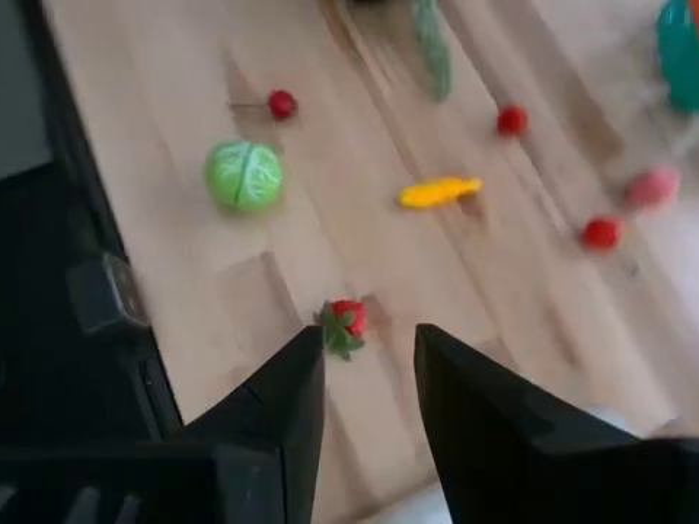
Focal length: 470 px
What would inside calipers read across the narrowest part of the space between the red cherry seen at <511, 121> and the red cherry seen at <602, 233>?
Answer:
8.8cm
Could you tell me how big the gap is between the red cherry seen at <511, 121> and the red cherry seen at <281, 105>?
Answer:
15.9cm
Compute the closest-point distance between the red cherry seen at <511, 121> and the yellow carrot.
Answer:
5.0cm
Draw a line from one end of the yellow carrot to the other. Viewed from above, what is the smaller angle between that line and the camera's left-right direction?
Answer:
20 degrees
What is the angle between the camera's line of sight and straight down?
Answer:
18 degrees
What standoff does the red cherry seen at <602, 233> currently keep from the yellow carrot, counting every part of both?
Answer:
8.3cm
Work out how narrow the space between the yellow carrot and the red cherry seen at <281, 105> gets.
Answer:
10.4cm
